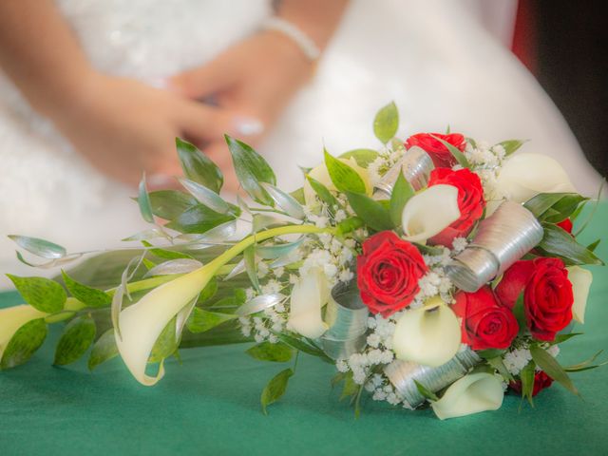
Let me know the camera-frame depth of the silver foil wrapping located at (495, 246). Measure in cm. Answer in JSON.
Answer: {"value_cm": 64.6}
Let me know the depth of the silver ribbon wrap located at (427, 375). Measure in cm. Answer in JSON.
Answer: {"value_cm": 66.6}
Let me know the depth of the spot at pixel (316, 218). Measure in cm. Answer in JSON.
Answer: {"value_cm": 67.1}
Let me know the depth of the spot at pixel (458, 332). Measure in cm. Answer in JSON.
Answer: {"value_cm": 63.7}
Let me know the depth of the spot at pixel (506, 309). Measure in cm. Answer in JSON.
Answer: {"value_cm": 65.5}
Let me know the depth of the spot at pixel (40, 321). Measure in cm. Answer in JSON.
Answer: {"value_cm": 75.2}
